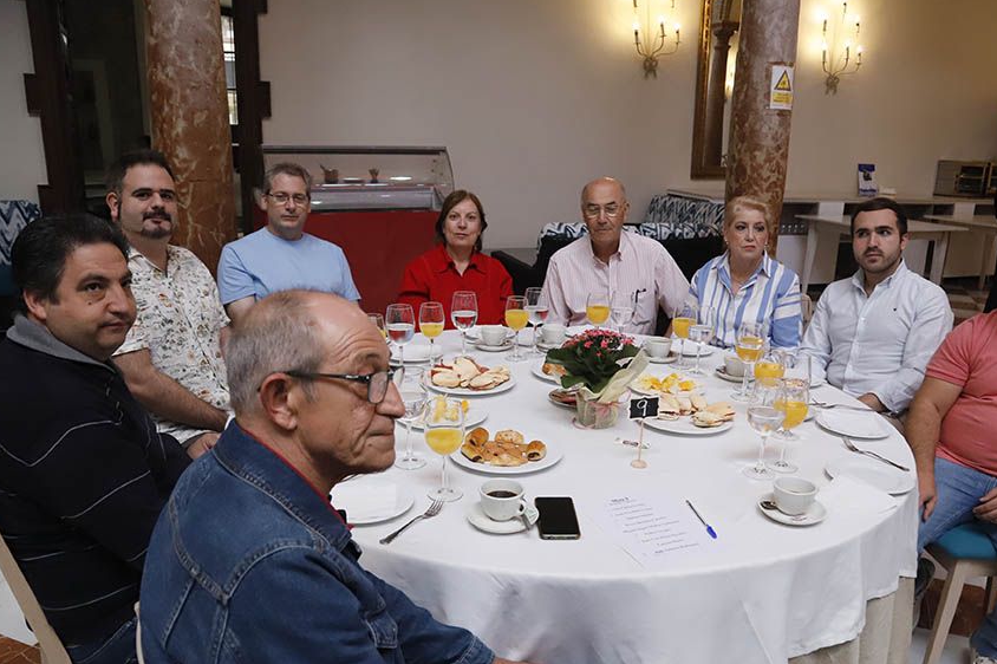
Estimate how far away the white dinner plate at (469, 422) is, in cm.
196.6
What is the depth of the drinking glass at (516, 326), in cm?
259.8
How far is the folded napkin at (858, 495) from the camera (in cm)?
162.2
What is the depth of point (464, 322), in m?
2.607
